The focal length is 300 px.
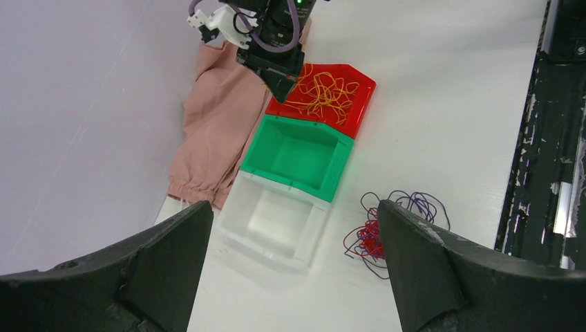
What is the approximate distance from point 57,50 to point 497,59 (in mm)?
792

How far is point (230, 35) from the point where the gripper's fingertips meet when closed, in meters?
0.349

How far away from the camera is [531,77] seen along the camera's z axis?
45.8 cm

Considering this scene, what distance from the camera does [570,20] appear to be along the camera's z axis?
1.479ft

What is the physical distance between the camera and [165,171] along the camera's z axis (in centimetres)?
77.8

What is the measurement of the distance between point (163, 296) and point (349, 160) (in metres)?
0.484

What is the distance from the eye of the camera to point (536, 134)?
0.426m

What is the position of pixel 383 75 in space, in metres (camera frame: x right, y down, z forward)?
(0.169, -0.181, 0.585)

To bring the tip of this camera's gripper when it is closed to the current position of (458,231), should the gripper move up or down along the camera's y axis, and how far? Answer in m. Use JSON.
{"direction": "down", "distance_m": 0.075}

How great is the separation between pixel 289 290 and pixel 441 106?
41.3 cm

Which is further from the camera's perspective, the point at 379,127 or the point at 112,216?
the point at 112,216

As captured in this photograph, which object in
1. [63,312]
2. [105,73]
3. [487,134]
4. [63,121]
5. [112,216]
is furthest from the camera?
[112,216]

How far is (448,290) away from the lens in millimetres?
79

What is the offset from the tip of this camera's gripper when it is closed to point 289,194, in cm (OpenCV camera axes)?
(-1.5, 3.3, 43.1)

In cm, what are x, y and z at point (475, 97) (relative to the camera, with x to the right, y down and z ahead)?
(29.2, -11.5, 48.6)

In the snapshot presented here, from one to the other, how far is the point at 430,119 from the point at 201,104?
0.545 m

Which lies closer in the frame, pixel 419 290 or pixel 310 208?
pixel 419 290

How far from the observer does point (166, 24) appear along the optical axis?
71.9 centimetres

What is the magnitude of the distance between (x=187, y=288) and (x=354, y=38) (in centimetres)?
65.4

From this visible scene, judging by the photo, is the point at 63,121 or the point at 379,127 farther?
the point at 63,121

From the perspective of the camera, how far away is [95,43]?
1.994ft

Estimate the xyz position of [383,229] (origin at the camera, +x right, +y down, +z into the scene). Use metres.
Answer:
(0.040, 0.029, 0.137)

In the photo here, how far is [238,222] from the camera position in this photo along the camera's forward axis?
0.585 meters

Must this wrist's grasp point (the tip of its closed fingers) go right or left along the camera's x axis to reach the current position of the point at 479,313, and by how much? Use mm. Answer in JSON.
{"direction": "right", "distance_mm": 42}

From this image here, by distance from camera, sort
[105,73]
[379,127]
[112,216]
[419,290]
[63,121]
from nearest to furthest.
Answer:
[419,290], [379,127], [63,121], [105,73], [112,216]

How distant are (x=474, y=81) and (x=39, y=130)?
79.0 centimetres

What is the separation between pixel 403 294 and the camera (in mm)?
112
